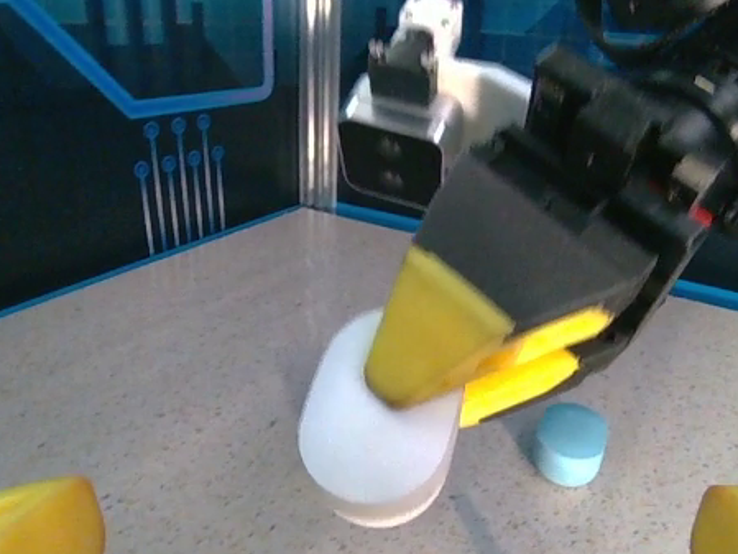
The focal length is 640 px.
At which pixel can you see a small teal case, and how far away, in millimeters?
[571, 443], 368 millimeters

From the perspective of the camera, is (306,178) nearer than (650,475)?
No

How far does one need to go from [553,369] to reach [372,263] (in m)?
0.501

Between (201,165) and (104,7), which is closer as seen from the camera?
(104,7)

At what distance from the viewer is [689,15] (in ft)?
0.667

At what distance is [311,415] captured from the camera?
167 millimetres

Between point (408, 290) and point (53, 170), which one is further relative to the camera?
point (53, 170)

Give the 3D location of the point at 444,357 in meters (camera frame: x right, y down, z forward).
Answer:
(0.019, 0.020, 0.157)

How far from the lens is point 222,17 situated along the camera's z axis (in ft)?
2.375

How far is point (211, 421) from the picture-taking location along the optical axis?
41.9 centimetres

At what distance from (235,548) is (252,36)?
61.9 cm

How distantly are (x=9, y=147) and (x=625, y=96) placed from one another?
0.550 metres

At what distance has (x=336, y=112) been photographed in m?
0.872

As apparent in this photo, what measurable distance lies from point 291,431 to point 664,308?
1.285 ft

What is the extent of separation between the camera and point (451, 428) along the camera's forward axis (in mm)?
160

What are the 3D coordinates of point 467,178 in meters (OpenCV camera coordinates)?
(0.028, -0.027, 0.178)

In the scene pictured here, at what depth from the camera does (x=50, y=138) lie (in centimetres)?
58.9

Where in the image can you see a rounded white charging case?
(373, 443)

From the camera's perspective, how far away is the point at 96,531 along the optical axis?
0.093 metres
